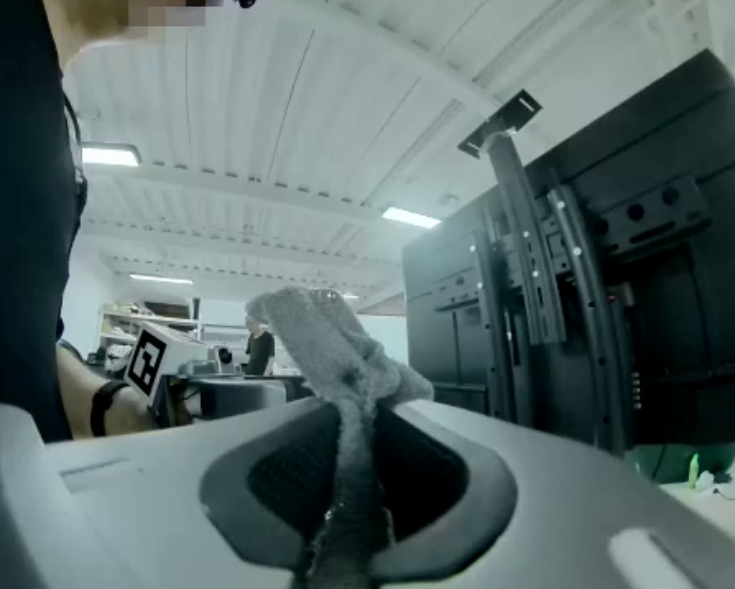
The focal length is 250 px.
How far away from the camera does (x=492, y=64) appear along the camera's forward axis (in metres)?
1.124

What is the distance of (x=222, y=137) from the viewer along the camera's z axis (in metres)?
1.668

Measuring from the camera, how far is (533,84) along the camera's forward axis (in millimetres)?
1202

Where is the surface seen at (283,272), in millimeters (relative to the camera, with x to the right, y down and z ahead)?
(-1683, -429, 4820)

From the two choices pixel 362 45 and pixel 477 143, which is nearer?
pixel 477 143

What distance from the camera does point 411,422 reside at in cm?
8.4

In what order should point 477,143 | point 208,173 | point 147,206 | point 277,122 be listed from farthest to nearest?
point 147,206
point 208,173
point 277,122
point 477,143

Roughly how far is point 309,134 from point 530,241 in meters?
1.936

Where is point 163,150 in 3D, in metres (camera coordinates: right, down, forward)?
(-1.877, -1.269, 1.659)

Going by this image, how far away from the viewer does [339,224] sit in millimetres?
3204

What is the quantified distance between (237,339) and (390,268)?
3.382 meters

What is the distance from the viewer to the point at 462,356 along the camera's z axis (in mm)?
726

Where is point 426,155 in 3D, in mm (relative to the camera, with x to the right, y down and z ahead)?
(542, -1251, 2008)

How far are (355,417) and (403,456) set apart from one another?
0.078ft

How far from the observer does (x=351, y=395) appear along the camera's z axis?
98 mm

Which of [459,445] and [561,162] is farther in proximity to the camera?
[561,162]

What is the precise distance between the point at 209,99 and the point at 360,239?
2657mm

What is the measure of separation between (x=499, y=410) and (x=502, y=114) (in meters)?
0.715

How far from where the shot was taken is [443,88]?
4.056 ft

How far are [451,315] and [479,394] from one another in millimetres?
257

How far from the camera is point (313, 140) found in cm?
181.4

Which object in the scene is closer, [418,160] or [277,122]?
[277,122]

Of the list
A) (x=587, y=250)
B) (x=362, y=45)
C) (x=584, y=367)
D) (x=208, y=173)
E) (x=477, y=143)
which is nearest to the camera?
(x=587, y=250)
